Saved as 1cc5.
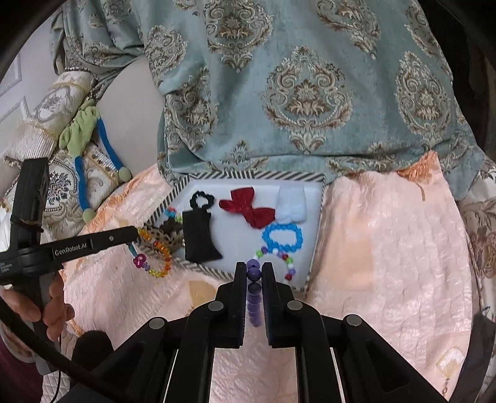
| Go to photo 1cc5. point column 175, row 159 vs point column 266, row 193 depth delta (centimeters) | 14.4 |
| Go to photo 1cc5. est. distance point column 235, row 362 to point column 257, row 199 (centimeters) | 28.8 |
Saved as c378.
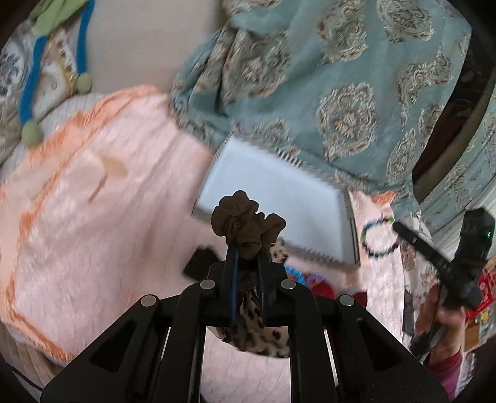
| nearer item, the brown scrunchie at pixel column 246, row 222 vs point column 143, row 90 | brown scrunchie at pixel column 246, row 222 |
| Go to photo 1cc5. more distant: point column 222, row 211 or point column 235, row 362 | point column 222, row 211 |
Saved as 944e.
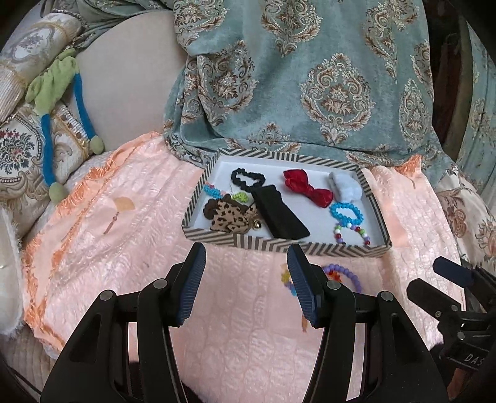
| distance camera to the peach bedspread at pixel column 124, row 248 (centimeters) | 23.9 |
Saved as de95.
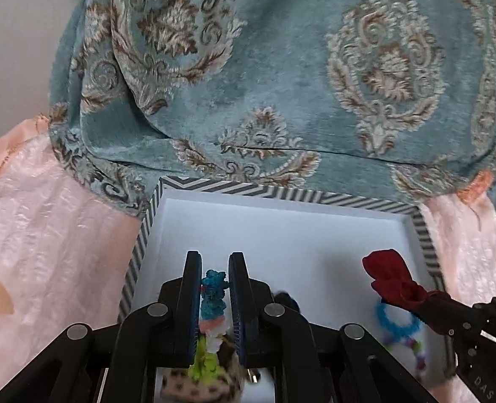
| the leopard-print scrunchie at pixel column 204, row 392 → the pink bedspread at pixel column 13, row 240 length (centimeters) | 26.8 |
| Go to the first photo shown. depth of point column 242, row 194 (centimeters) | 36.1 |
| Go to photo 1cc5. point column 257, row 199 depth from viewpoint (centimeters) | 37.6 |
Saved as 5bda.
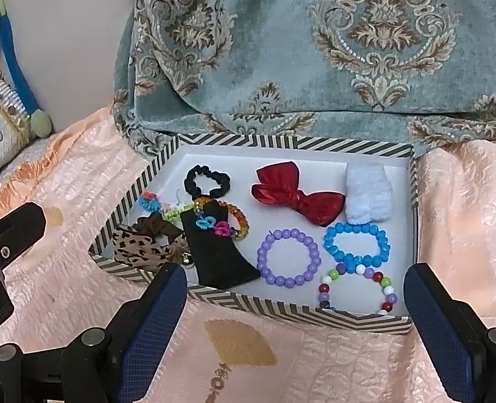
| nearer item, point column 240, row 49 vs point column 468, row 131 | point column 468, row 131 |
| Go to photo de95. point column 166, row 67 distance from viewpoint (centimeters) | 28.6 |
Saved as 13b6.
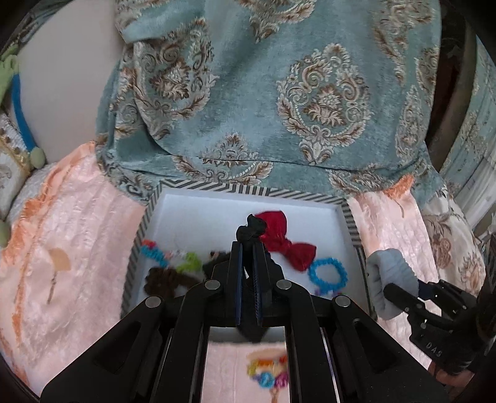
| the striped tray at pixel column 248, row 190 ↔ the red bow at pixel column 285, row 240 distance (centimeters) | 10.0 |
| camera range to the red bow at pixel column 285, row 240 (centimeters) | 26.7 |
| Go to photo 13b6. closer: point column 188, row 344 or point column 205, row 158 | point column 188, row 344 |
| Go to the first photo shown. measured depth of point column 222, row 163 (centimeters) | 48.4 |
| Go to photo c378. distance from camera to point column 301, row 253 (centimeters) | 29.0 |
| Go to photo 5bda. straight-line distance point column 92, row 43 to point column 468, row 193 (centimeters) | 73.5 |
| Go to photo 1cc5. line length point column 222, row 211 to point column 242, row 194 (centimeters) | 5.4 |
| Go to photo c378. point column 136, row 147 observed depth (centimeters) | 31.9 |
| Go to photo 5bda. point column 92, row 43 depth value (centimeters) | 60.8 |
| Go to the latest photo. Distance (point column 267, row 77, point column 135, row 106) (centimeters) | 24.6 |
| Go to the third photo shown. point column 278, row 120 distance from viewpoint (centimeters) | 45.5 |
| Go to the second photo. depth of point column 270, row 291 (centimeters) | 7.2 |
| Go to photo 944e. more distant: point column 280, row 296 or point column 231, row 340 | point column 280, row 296 |
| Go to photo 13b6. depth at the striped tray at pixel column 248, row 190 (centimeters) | 30.9 |
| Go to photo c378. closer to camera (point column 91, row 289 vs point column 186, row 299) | point column 186, row 299 |
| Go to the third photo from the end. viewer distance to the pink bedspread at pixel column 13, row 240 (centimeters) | 21.1 |
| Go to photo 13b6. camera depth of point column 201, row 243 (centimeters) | 26.6 |
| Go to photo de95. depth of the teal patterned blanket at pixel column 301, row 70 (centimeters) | 29.4 |
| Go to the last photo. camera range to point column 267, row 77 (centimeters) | 29.0 |
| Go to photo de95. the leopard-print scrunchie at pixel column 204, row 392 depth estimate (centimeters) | 14.4 |
